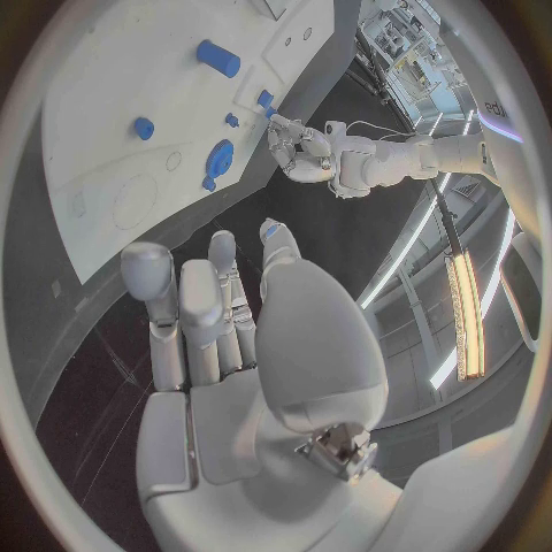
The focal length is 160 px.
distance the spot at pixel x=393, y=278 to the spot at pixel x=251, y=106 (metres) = 3.682
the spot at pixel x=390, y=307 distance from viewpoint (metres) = 2.664
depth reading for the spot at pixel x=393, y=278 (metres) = 2.719
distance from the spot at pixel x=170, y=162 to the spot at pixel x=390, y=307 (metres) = 3.693
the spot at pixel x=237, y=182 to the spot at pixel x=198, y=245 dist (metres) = 0.543
